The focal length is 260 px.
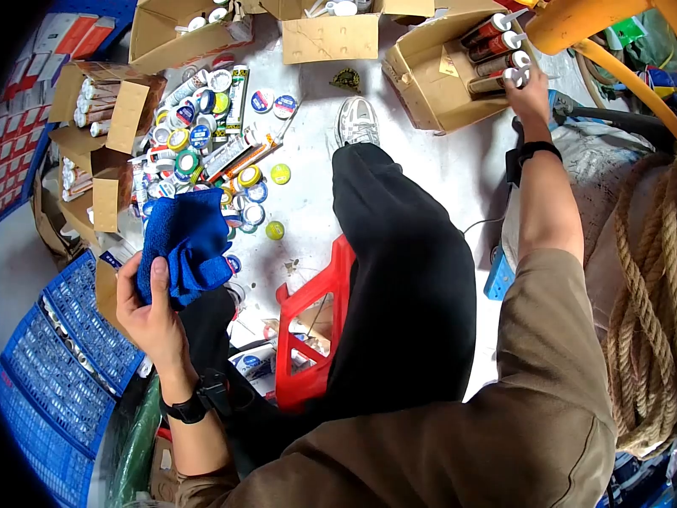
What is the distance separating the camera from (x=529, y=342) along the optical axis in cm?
17.6

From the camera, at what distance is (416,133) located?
0.667 meters

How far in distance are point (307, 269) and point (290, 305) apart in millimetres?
159

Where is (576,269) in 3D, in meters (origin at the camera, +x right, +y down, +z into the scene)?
(0.243, 0.018, 0.185)

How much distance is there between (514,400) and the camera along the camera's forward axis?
0.463 ft

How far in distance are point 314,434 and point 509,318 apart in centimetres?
27.2

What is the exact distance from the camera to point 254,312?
101.0 cm

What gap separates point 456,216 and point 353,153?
477 millimetres

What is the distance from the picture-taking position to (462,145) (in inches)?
26.90

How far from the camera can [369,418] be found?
10.66 inches

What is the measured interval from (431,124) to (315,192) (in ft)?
1.348

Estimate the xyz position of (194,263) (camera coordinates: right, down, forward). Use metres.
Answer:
(-0.150, 0.010, 0.240)

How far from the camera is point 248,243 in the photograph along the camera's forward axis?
0.859 m

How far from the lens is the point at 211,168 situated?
0.656 metres

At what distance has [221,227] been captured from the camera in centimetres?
31.1

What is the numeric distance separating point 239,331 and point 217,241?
0.881 metres

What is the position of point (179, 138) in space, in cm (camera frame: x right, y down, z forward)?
(-45.2, -31.2, 57.5)

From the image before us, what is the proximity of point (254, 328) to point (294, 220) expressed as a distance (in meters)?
0.522
